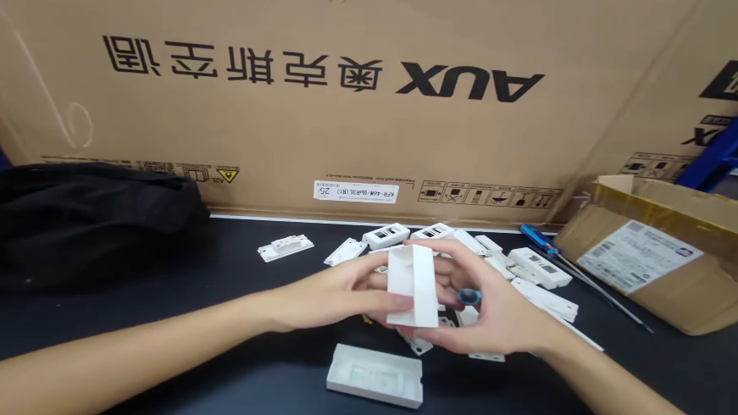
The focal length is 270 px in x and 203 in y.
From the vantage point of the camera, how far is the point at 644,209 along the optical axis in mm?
372

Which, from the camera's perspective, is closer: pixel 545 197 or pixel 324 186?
pixel 324 186

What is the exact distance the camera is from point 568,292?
43.7 centimetres

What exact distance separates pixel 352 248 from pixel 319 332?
15.6cm

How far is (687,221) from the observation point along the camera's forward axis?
0.34 meters

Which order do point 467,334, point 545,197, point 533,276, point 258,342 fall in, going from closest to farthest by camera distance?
point 467,334 < point 258,342 < point 533,276 < point 545,197

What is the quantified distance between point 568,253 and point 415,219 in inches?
10.04

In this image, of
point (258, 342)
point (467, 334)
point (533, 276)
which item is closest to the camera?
point (467, 334)

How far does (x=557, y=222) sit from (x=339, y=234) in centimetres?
41.7

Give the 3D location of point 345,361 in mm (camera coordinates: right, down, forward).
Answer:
(-23, 186, 270)

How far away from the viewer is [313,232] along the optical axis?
0.47 m

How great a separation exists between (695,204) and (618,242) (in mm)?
127

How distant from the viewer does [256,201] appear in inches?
17.98

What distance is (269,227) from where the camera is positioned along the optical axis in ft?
1.50

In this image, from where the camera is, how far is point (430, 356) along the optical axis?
0.983ft

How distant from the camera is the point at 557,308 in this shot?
379 mm

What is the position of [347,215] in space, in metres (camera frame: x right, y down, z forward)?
(-0.039, 0.017, 0.482)

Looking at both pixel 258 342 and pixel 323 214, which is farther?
pixel 323 214

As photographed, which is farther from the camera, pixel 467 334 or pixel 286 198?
pixel 286 198

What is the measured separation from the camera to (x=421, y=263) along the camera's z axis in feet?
0.77

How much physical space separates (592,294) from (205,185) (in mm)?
627

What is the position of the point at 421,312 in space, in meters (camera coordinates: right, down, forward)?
(0.037, 0.101, 0.213)

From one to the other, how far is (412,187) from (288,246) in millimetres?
238
